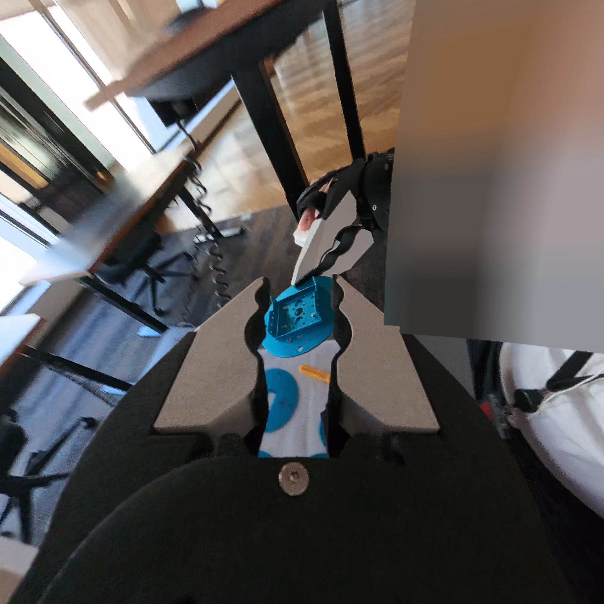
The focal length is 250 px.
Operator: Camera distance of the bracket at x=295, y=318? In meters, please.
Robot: 0.2 metres, roughly.
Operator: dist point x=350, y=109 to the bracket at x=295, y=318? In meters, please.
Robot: Approximately 1.6 metres.
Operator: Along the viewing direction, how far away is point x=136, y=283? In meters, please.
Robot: Its depth is about 2.6 metres.
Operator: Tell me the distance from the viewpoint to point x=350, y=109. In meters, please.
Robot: I'd say 1.4 metres.
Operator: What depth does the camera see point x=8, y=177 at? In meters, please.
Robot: 2.2 metres from the camera.
